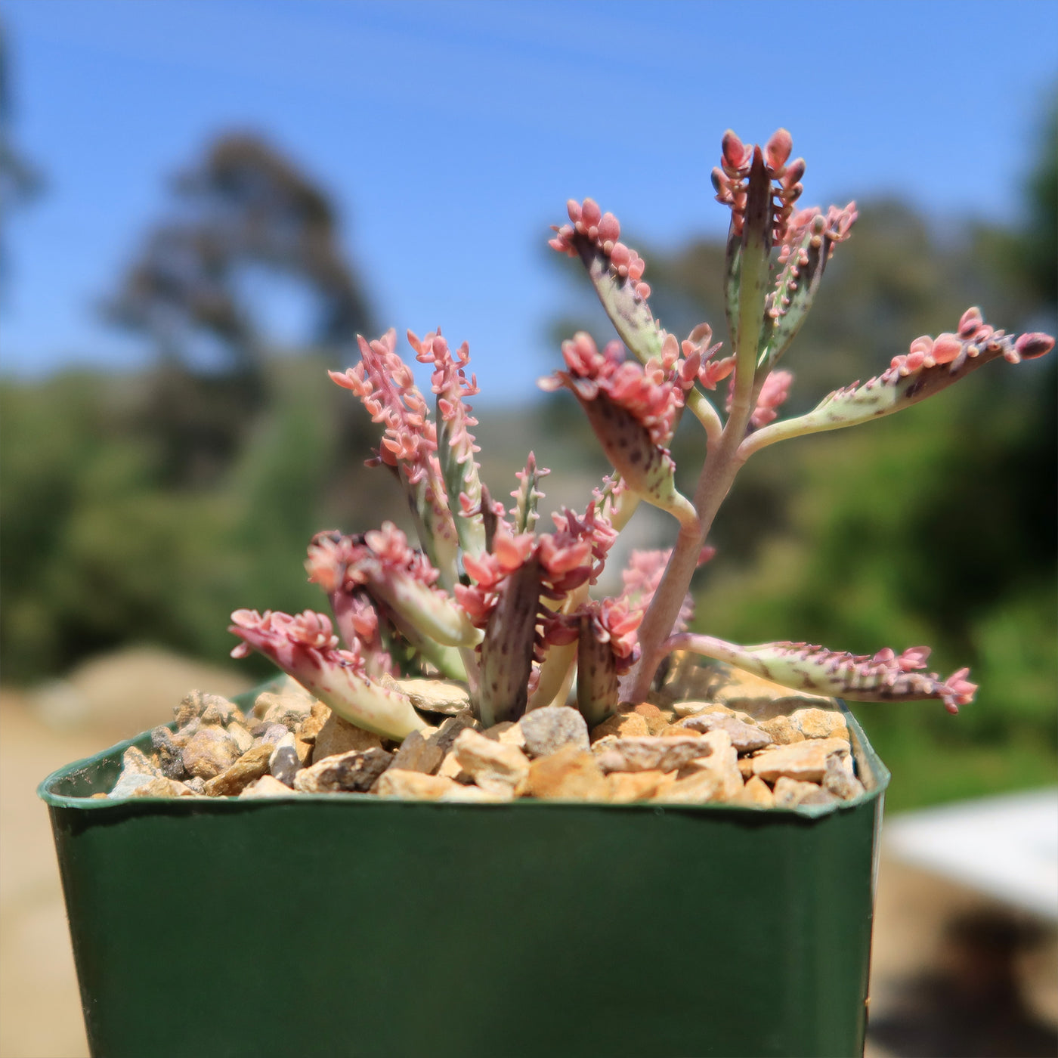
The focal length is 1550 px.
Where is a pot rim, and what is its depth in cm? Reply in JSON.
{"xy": [81, 802], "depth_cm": 11.7}
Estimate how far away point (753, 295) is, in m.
0.13
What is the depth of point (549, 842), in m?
0.11
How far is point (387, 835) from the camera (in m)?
0.11
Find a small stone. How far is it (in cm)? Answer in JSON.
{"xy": [654, 753], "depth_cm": 12.1}
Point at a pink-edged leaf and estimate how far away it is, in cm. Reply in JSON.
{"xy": [838, 671], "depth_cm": 13.3}
